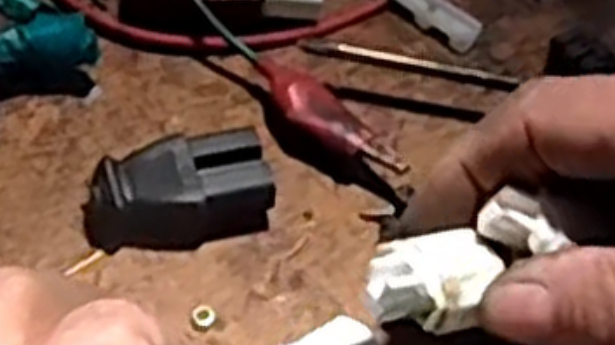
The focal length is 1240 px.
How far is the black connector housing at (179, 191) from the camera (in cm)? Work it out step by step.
Edges: (82, 207), (275, 189)
Actual size ≈ 5.1 cm
Size in the image = √((275 − 82)² + (207 − 189)²) = 194 px
Distance from the camera = focal length × actual size ÷ size in the image = 1240 × 5.1 ÷ 194 = 32.6 cm
